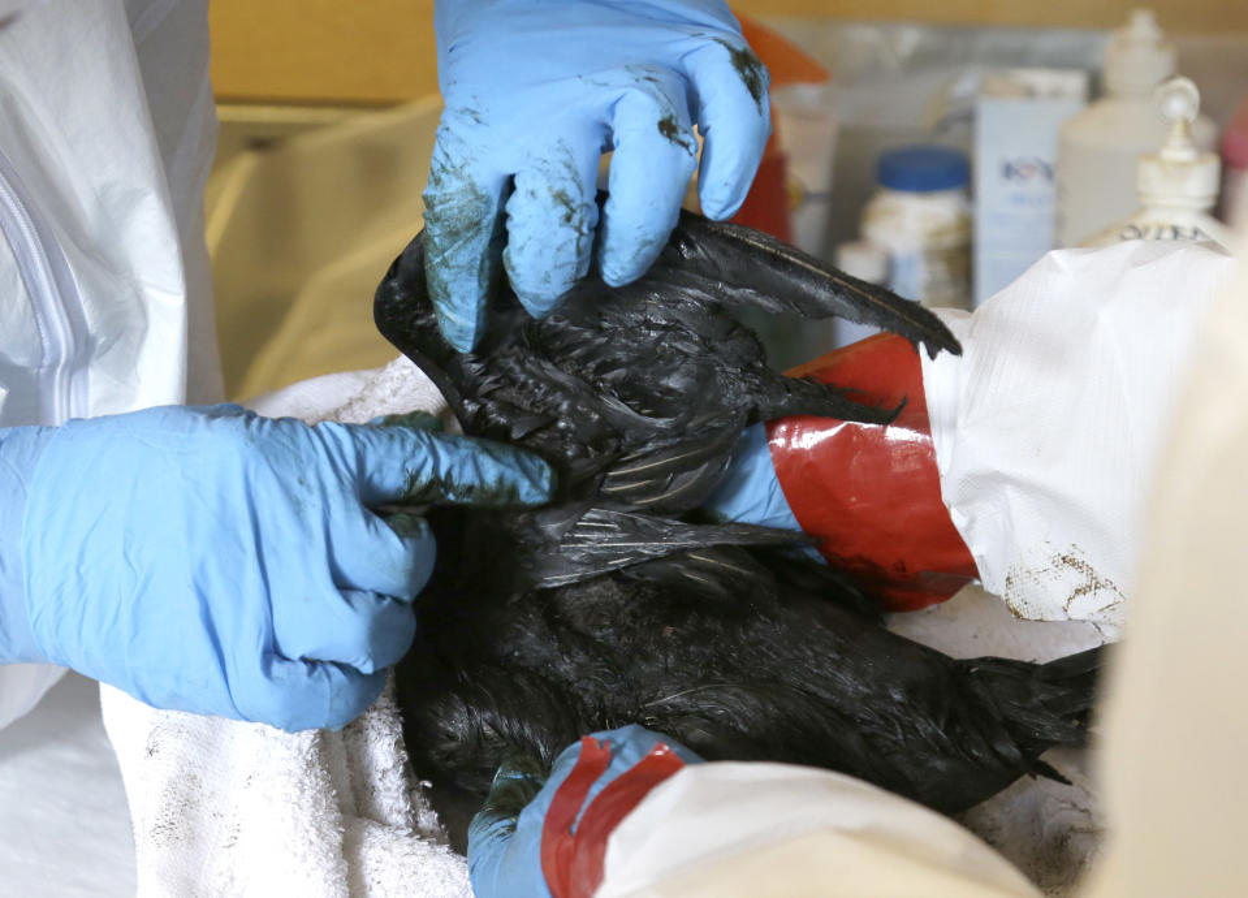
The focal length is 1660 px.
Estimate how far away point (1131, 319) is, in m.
0.553
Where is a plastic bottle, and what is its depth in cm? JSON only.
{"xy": [1117, 132], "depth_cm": 91.2}
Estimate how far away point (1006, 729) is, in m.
0.557
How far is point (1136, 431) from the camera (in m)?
0.548
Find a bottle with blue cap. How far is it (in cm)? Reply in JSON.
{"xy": [924, 223], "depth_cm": 100.3}
